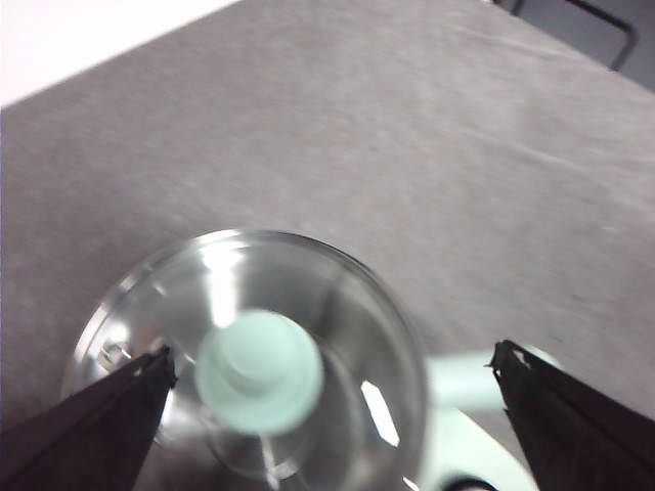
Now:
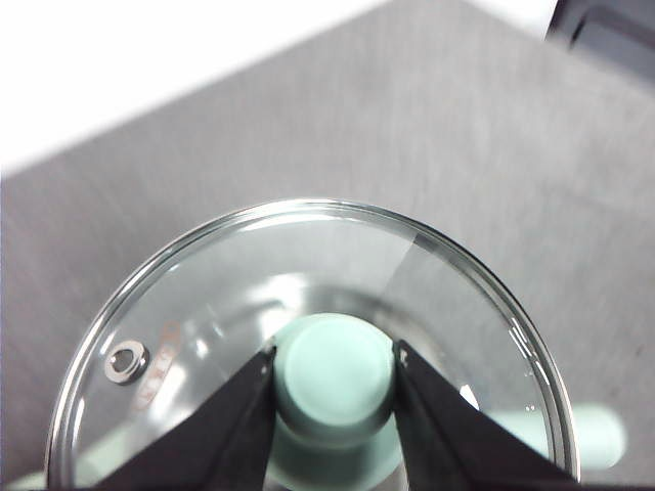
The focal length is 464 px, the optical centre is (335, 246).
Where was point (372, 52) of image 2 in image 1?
[315, 11]
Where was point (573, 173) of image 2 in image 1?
[515, 132]
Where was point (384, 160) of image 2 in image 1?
[332, 122]
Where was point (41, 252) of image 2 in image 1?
out of view
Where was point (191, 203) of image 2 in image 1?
[131, 170]
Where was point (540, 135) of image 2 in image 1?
[484, 95]
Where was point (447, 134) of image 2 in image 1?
[394, 95]
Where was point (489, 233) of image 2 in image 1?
[437, 192]
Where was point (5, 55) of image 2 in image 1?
out of view
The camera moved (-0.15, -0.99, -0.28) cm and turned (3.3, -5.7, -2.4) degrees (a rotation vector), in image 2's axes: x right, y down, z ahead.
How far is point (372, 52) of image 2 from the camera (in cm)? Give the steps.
Match in image 1: (315, 11)
Lens distortion: small
With the camera's turn undone = (315, 11) rotated by (-3.3, 5.7, 2.4) degrees = (370, 44)
Shift in y = 44 - 52 = -8 px, too small to triangulate
Depth: about 63.0 cm
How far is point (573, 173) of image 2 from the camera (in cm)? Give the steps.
Match in image 1: (515, 132)
Lens distortion: small
With the camera's turn undone = (515, 132) rotated by (-3.3, 5.7, 2.4) degrees = (572, 164)
Shift in y = 164 - 173 = -9 px, too small to triangulate
Depth: about 52.6 cm
